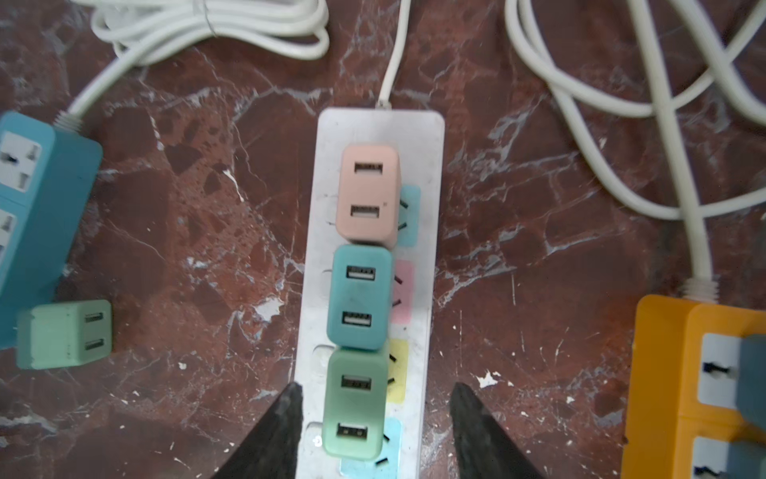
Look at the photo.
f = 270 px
In the wrist camera view, aligning the jaws with the white power strip at column 408, row 130 takes a move of 24 millimetres to the right and 70 millimetres up.
Relative to the camera, the green plug at column 357, row 370 sits at a depth of 113 millimetres.
The lateral move that lines the hand up with the green plug at column 357, row 370 is 5 millimetres to the left.
Along the camera's viewing axis, the white power strip at column 408, row 130 is 162 millimetres out.
